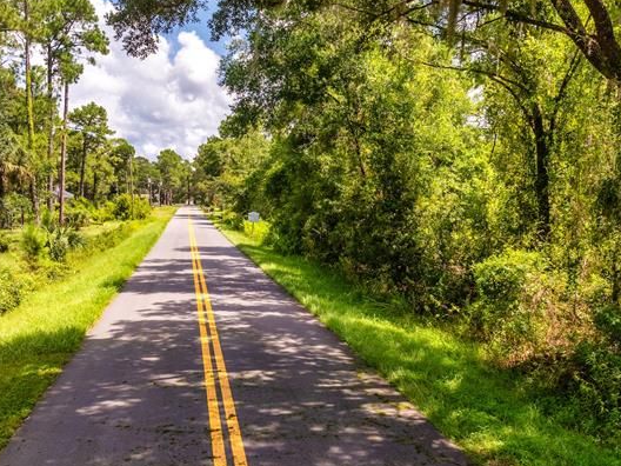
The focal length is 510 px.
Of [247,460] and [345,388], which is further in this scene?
[345,388]

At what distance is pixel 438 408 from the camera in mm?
6400

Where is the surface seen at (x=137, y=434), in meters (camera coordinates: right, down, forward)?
(-1.88, 2.19, 5.53)

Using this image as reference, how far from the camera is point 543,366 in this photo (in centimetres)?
757

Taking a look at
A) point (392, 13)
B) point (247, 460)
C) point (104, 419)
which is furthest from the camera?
point (392, 13)

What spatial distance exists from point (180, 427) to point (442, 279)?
294 inches

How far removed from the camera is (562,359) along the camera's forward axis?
7448mm

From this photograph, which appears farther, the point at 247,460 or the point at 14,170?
the point at 14,170

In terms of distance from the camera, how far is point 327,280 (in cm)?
1670

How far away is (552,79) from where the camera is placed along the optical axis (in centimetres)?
1056

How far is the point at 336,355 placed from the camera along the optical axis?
881 centimetres

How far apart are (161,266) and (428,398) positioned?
49.5 feet

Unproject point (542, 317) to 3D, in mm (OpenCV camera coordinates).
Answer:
(3853, 1397, 8334)

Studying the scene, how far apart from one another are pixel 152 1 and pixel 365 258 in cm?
923

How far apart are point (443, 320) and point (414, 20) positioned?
20.3 ft

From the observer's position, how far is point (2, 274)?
12875 millimetres

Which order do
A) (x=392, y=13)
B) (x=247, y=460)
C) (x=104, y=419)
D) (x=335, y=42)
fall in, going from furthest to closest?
1. (x=335, y=42)
2. (x=392, y=13)
3. (x=104, y=419)
4. (x=247, y=460)

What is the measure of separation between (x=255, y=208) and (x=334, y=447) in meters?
36.0

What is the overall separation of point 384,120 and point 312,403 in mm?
9431

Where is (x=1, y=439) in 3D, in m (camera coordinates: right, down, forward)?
(-3.25, 2.18, 5.39)

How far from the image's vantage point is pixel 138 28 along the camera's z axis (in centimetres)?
879

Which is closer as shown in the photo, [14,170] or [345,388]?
[345,388]

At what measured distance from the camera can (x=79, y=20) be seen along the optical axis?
35.1 meters
